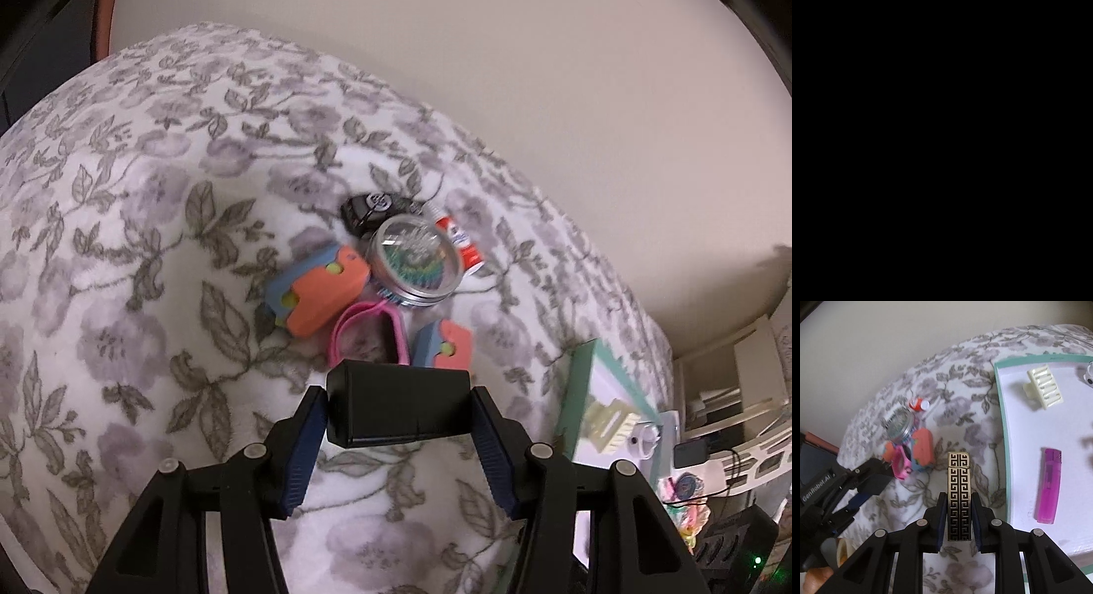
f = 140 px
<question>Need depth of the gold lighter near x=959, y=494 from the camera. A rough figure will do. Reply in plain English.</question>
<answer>It's about 4 inches away.</answer>
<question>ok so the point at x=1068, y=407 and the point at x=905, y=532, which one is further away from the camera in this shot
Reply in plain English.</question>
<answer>Farther: the point at x=1068, y=407</answer>
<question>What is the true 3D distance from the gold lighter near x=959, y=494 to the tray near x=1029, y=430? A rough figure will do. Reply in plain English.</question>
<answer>It comes to 5 inches.</answer>
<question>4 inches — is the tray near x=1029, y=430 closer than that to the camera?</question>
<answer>no</answer>
